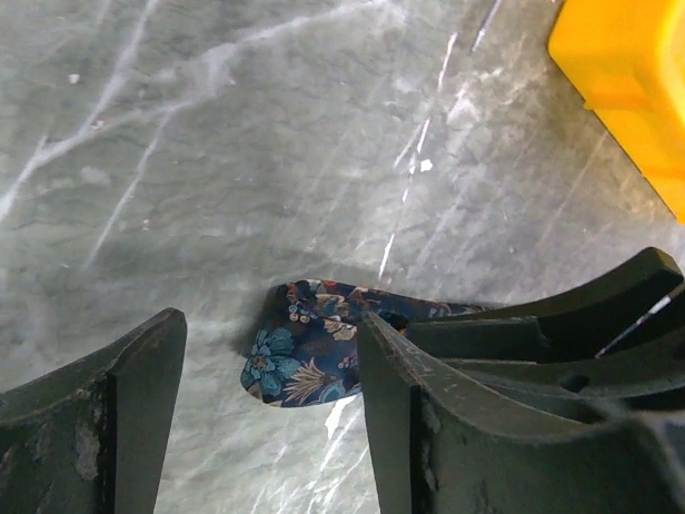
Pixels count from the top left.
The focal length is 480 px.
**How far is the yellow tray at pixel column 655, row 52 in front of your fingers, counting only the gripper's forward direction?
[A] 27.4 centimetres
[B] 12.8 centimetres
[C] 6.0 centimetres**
B

